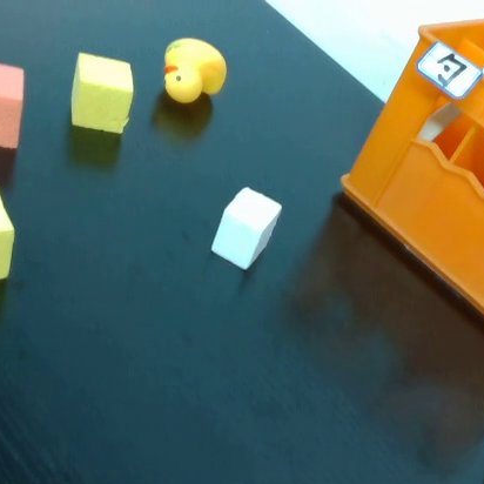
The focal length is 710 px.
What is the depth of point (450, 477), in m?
0.399
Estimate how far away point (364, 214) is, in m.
0.543
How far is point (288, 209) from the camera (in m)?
0.511
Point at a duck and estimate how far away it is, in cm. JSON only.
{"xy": [195, 65], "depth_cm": 54.7}
